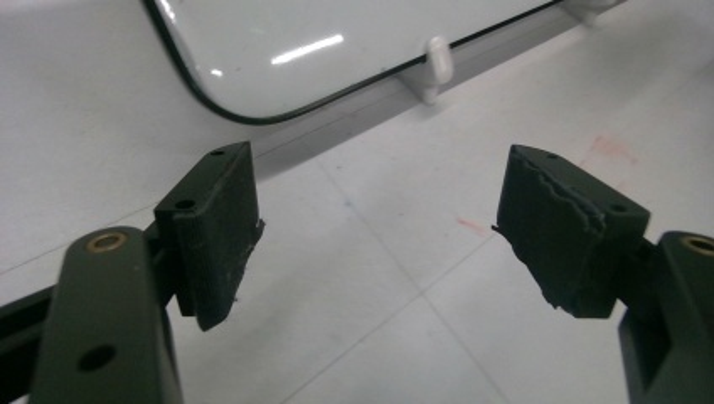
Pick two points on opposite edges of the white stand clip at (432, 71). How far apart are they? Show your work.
True size ≈ 2.9 cm
Edges: (413, 92), (450, 53)
Apparent size = √((450 - 413)² + (92 - 53)²) = 54 px
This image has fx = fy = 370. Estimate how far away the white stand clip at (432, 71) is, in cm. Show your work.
Distance = focal length · true size / apparent size = 370 · 2.9 / 54 = 19.9 cm
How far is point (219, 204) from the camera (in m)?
0.081
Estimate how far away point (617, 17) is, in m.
0.287
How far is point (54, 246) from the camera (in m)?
0.136
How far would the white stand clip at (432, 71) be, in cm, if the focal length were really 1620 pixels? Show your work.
Distance = focal length · true size / apparent size = 1620 · 2.9 / 54 = 87.0 cm
